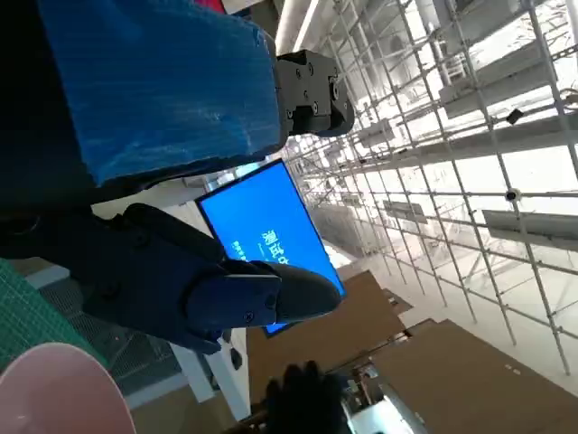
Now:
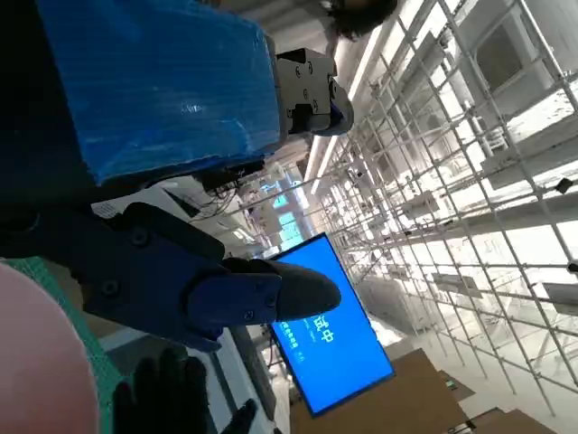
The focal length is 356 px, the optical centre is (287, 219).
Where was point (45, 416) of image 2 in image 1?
out of view
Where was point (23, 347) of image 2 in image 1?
out of view
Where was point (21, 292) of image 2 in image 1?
out of view
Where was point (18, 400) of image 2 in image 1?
out of view
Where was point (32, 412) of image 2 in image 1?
out of view
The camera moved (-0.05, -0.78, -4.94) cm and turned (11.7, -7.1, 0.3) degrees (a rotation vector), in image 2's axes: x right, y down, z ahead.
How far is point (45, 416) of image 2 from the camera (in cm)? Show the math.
In image 1: out of view, so can't triangulate
Estimated depth ~ 30.1 cm
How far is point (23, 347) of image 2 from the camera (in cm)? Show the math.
In image 1: out of view, so can't triangulate
Estimated depth ~ 30.3 cm
